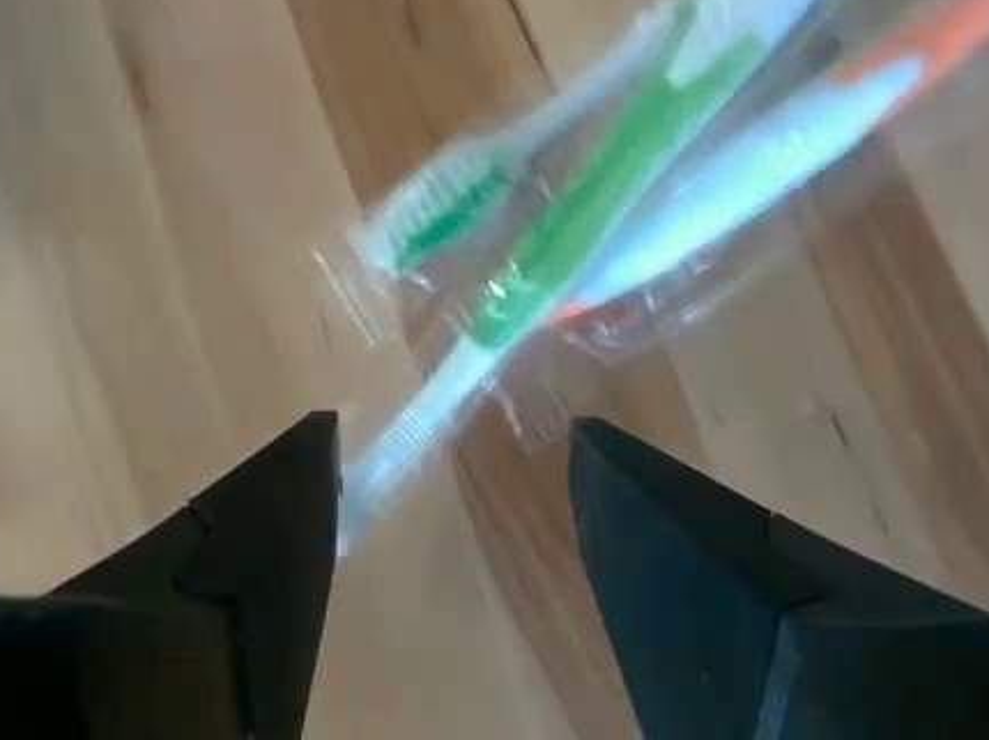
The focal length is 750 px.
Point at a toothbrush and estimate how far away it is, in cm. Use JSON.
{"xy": [831, 116], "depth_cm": 11.9}
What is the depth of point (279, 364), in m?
0.159
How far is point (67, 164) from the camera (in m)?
0.182
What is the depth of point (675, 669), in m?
0.075
